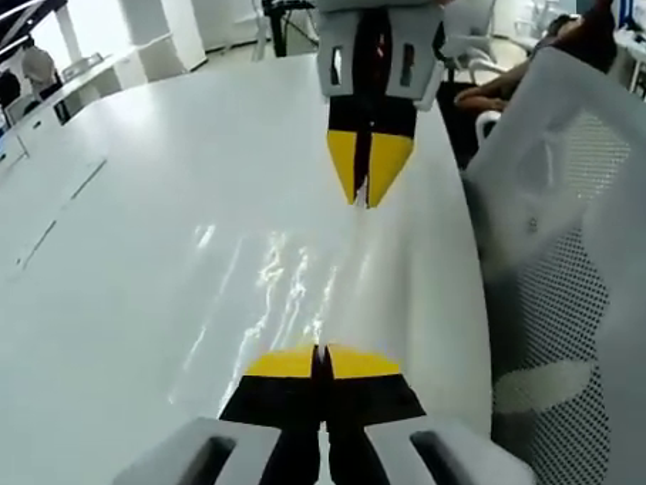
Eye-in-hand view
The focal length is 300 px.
Kindly provide the distance between pixel [451, 270] and pixel [326, 97].
A. 32 cm B. 8 cm C. 16 cm
C. 16 cm
Kindly provide the distance between pixel [244, 32] and pixel [239, 9].
A. 156 cm B. 78 cm C. 315 cm D. 39 cm
D. 39 cm
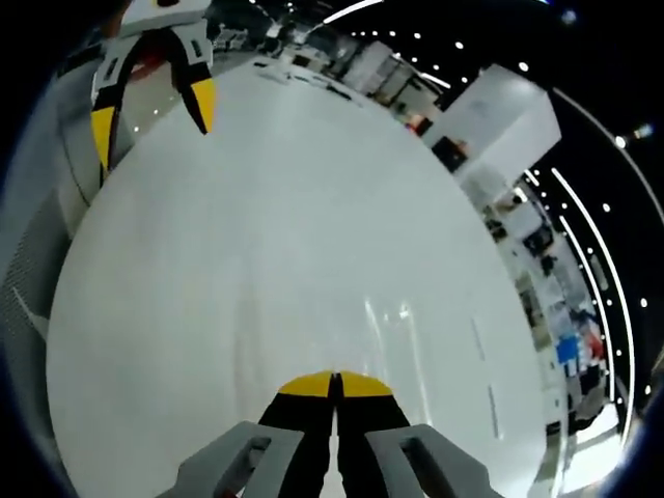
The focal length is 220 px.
Kindly provide the distance between pixel [412, 416] and pixel [167, 130].
A. 32 cm B. 21 cm C. 50 cm D. 77 cm
C. 50 cm
Kindly provide the distance between pixel [423, 91] and pixel [203, 307].
A. 290 cm B. 533 cm
B. 533 cm
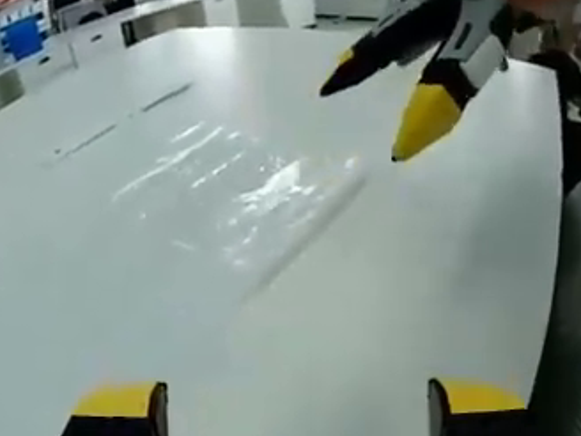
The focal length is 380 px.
Kindly provide the distance between pixel [179, 208] and pixel [243, 413].
A. 21 cm B. 39 cm
A. 21 cm
Kindly provide the distance between pixel [303, 130] and pixel [153, 314].
A. 28 cm B. 51 cm C. 90 cm D. 16 cm
A. 28 cm
